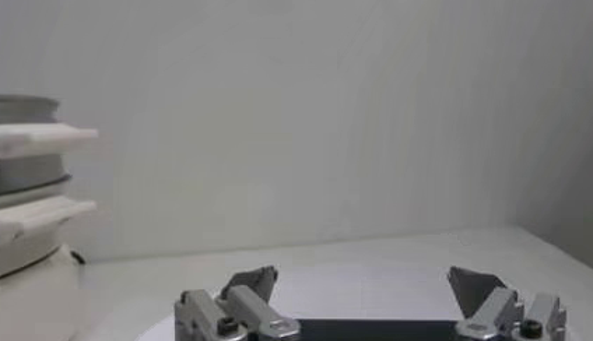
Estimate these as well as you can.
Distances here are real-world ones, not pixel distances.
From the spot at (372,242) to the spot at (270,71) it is 28.3 centimetres.
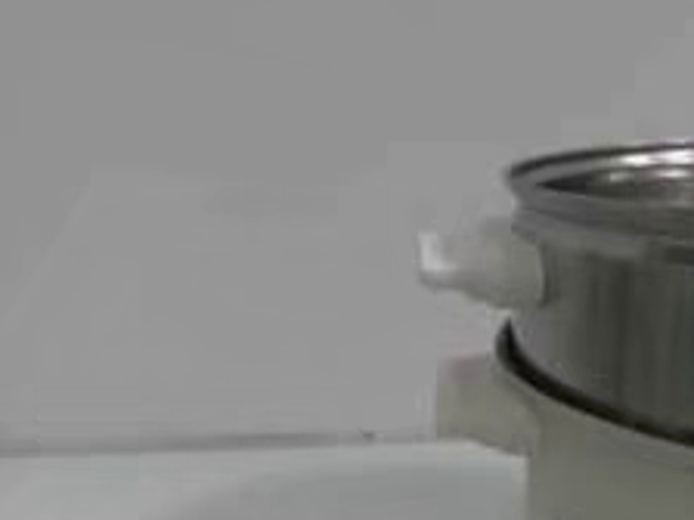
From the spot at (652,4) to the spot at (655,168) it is 23.1 centimetres.
